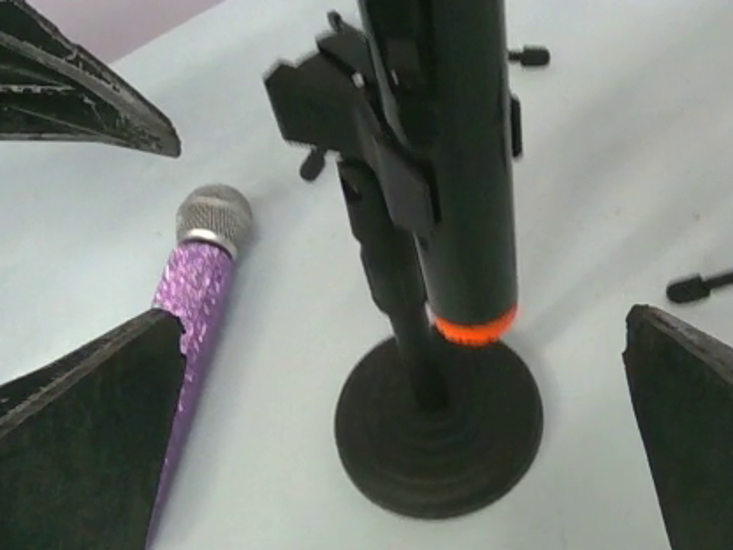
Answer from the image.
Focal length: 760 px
(1) Please verify whether the lens is less than 100 cm from the point at 514,64. Reply YES or NO.
Solution: YES.
(2) I wonder if the point at 496,245 is further away from the camera than the point at 537,482. Reply YES or NO.
Solution: NO.
(3) Pick the farther one: the point at 215,0 or the point at 491,549.
Solution: The point at 215,0.
(4) Let me know the depth of the point at 616,14. In centimetres, please.
Solution: 60.9 cm.
